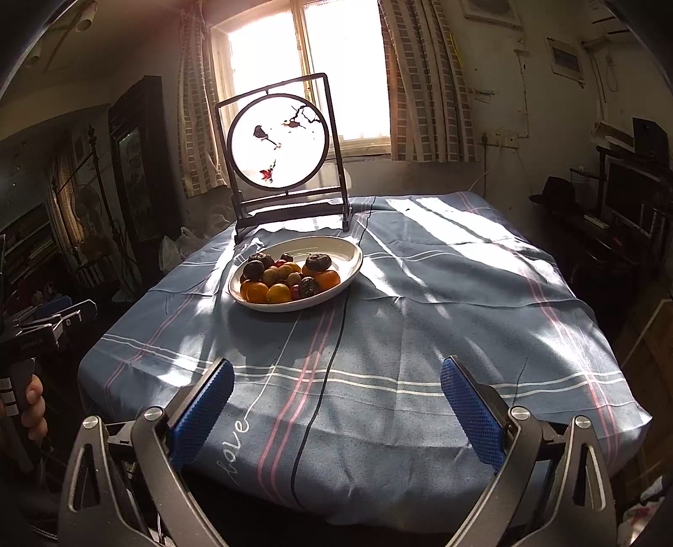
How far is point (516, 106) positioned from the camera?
0.89 meters

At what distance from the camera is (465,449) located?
171 mm

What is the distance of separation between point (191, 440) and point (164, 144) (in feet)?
6.73

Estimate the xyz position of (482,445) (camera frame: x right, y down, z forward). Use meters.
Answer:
(0.049, 0.054, 0.065)

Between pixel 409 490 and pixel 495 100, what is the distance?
1575 mm

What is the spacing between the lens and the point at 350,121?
1.23 metres

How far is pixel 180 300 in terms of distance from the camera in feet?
1.65

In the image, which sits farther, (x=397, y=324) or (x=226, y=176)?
(x=226, y=176)

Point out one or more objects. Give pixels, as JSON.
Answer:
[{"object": "black cable", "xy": [332, 358]}]

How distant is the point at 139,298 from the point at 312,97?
2342 mm

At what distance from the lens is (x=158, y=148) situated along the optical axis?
1.31 metres

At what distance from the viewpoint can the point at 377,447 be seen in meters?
0.20

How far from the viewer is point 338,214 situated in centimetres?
74.7

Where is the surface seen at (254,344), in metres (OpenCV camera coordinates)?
(-0.120, 0.084, 0.354)

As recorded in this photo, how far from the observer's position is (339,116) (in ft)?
4.00

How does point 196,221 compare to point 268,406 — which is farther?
point 196,221

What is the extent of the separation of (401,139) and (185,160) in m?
1.19

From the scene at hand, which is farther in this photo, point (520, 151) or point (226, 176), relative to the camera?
point (226, 176)
